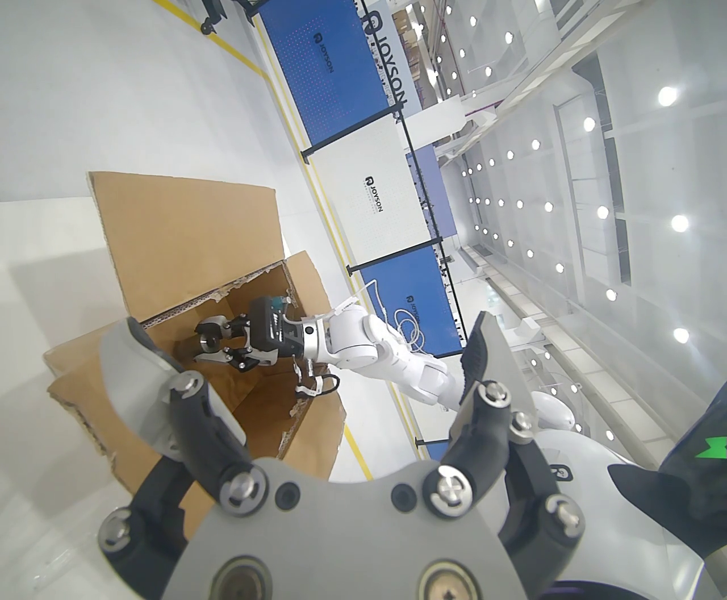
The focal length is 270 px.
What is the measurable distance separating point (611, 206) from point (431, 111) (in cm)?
365.1

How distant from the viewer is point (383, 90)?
100.99 inches

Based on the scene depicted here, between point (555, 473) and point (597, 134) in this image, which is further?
point (597, 134)

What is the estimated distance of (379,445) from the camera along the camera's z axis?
2.841m

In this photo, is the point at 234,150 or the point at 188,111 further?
the point at 234,150

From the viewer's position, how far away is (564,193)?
532.4cm

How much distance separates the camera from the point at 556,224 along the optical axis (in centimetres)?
577.8

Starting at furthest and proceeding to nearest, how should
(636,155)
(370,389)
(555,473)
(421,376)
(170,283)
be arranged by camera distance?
1. (636,155)
2. (370,389)
3. (421,376)
4. (555,473)
5. (170,283)

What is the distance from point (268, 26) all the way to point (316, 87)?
804 mm

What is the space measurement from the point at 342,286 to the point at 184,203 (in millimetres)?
2835

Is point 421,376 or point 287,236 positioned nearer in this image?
point 421,376

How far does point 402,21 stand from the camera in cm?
415.6

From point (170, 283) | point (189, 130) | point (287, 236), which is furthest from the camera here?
point (287, 236)

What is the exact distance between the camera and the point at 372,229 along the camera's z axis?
9.989 feet

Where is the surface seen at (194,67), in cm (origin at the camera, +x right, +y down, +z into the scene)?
(-96.8, -150.2, 161.1)

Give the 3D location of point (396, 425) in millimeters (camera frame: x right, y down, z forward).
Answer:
(638, 1562, 3512)

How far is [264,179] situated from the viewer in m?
2.092

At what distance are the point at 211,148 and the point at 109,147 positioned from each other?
68.4cm

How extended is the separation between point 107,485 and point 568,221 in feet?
24.101

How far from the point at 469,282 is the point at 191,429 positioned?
766.3 centimetres

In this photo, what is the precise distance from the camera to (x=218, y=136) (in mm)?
1681

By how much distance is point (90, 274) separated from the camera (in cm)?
33.2

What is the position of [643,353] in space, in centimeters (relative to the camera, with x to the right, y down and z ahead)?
(532.6, 86.5, 452.9)
